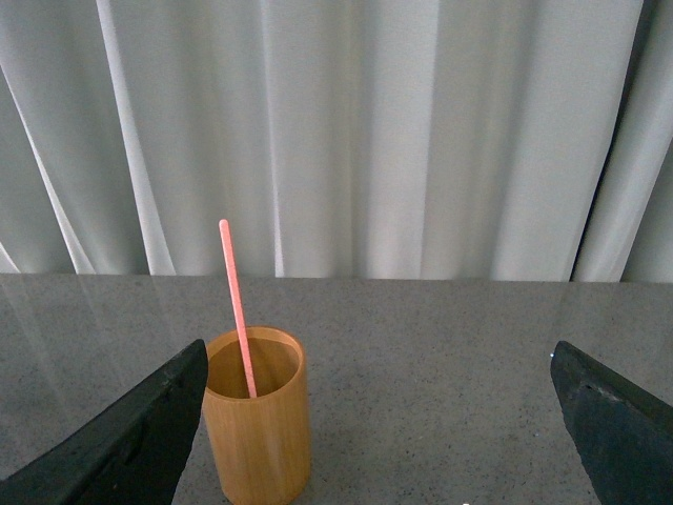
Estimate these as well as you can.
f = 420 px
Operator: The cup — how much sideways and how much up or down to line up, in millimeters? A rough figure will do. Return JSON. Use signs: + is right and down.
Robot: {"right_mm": -62, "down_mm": 185}
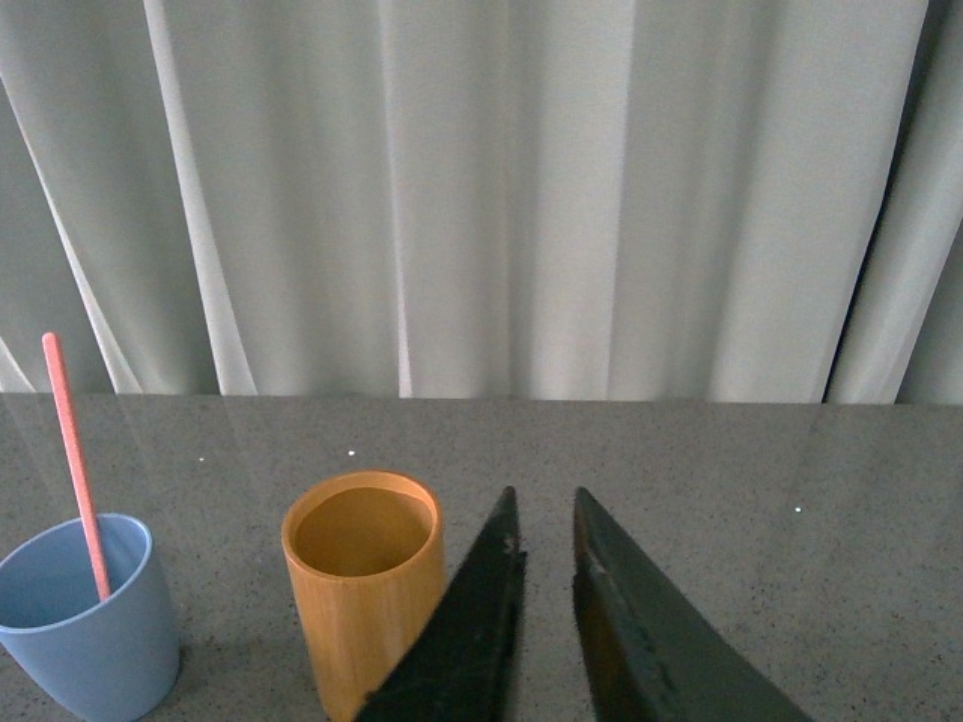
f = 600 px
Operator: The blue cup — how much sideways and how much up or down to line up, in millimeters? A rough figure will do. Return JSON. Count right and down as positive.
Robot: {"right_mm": -205, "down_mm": 213}
